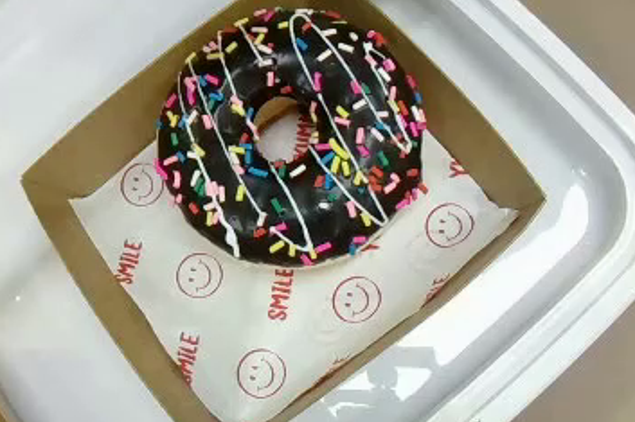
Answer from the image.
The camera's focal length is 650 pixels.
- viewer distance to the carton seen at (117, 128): 23.7 centimetres
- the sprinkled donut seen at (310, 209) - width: 8.9 centimetres
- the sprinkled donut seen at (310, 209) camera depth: 21.1 centimetres
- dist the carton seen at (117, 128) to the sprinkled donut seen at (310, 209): 8.2 centimetres
